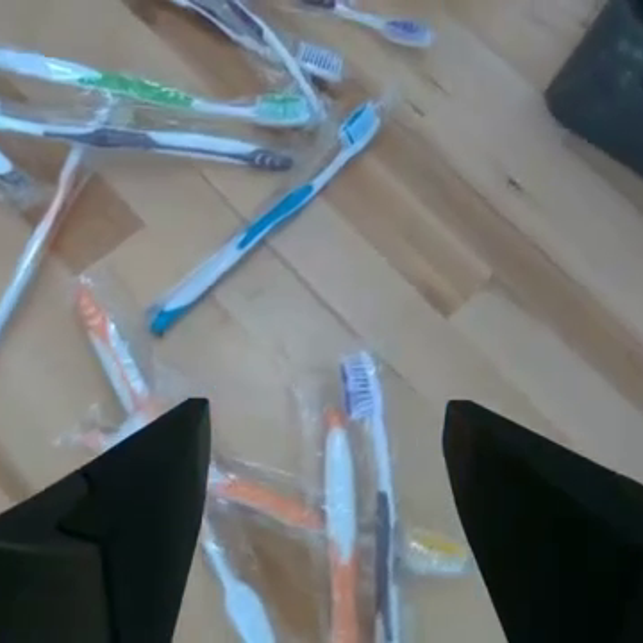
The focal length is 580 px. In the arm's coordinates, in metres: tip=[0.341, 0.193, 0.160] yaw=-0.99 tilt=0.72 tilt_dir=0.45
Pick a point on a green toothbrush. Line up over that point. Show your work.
Green toothbrush: pixel (279, 109)
Where the gripper would land: (252, 491)
Gap right in the image ≈ 0.009 m
Gap up in the image ≈ 0.202 m
Image right, in the arm's axes = (cos(yaw), sin(yaw)) = (cos(-0.99), sin(-0.99)) = (0.549, -0.836)
Image up, in the arm's axes = (-sin(yaw), cos(yaw)) = (0.836, 0.549)
Move = gap right * image right + gap up * image up = 0.009 * (0.549, -0.836) + 0.202 * (0.836, 0.549) = (0.174, 0.103) m
Goal = tip + move = (0.341, 0.193) + (0.174, 0.103) = (0.515, 0.296) m
Distance to move = sqrt(0.174^2 + 0.103^2) = 0.202 m
Lined up to begin with (within 0.02 m)? 0.202 >= 0.02, so no
